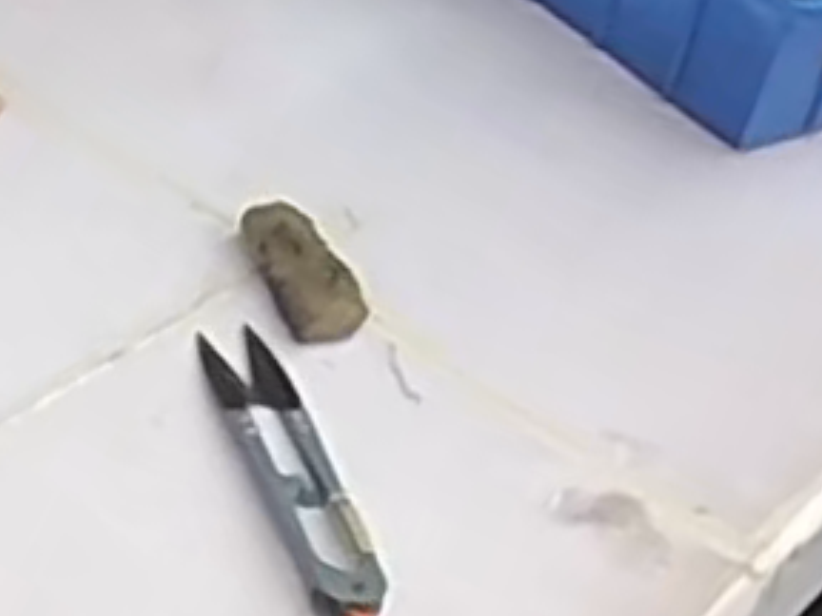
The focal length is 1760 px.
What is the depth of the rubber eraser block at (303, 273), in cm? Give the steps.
Edges: (264, 202), (345, 342)
Real size ~ 4.6 cm
Apparent size = sqrt((345 - 264)**2 + (342 - 202)**2) = 162 px
Depth = focal length * real size / apparent size = 1760 * 4.6 / 162 = 50.0 cm
